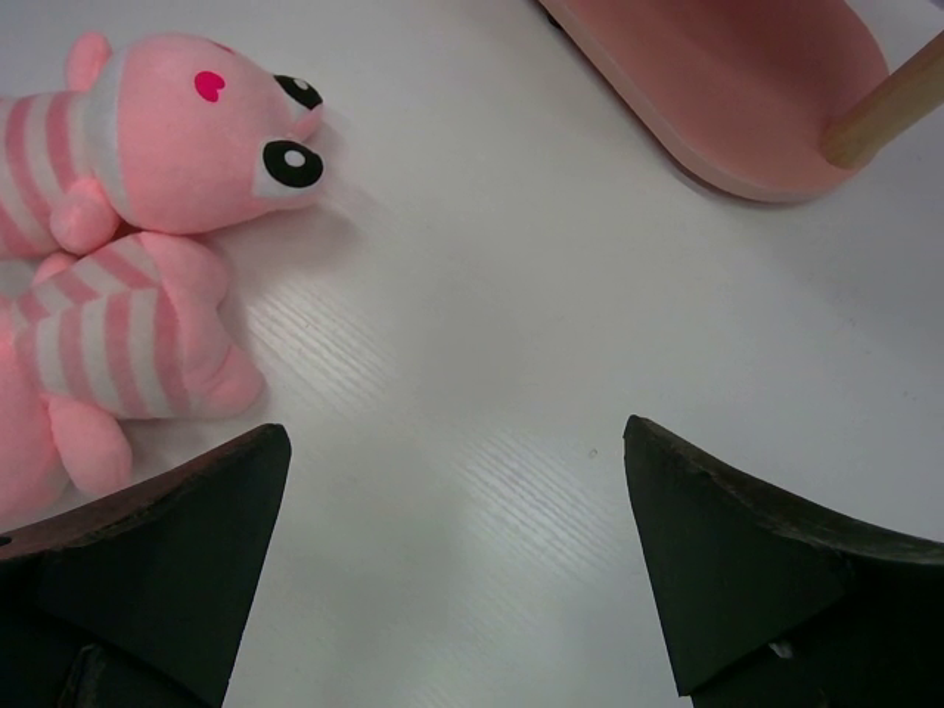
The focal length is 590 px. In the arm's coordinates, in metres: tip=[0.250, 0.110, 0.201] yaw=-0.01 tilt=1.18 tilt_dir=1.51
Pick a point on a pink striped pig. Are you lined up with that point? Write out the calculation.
Pink striped pig: at (171, 136)
Spot straight below the gripper: (427, 490)
Error right in the picture ≈ -0.120 m
Error up in the picture ≈ 0.148 m
Picture right, in the arm's axes = (cos(yaw), sin(yaw)) = (cos(-0.01), sin(-0.01)) = (1.000, -0.010)
Picture up, in the arm's axes = (-sin(yaw), cos(yaw)) = (0.010, 1.000)
Move = error right · picture right + error up · picture up = -0.120 · (1.000, -0.010) + 0.148 · (0.010, 1.000) = (-0.119, 0.149) m
Goal = tip + move = (0.250, 0.110) + (-0.119, 0.149) = (0.131, 0.259) m
Distance to move = √((-0.119)² + 0.149²) = 0.191 m
Lined up (within 0.02 m)? 0.191 ≥ 0.02, so no
